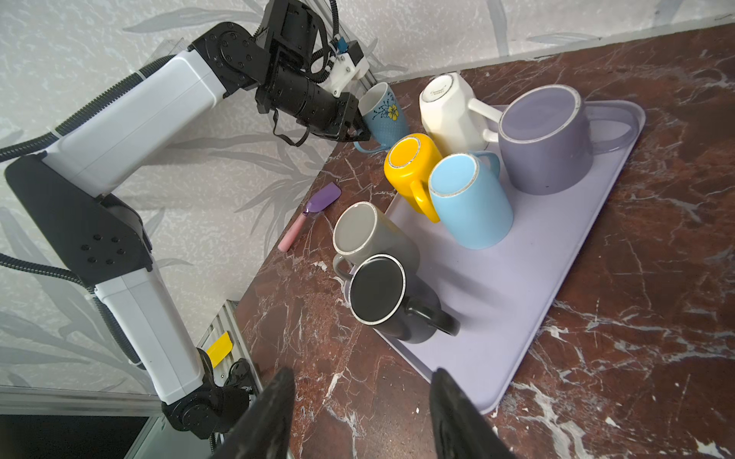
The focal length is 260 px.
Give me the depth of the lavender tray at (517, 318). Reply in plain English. Its depth is about 0.284 metres.
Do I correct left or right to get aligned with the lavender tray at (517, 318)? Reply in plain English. Right, as far as I can tell.
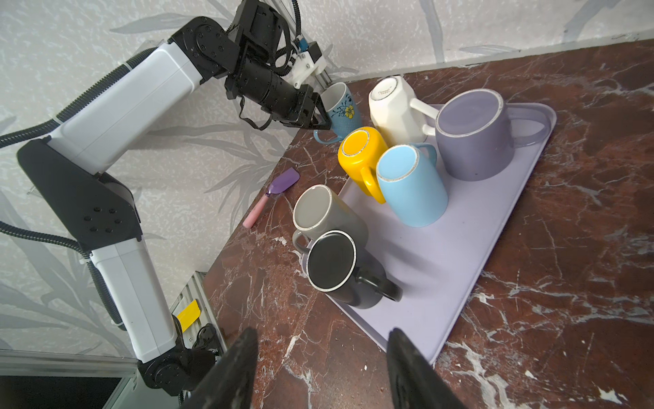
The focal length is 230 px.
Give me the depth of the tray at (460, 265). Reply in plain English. Its depth is about 0.299 metres.
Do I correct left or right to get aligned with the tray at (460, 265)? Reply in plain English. Right, as far as I can tell.
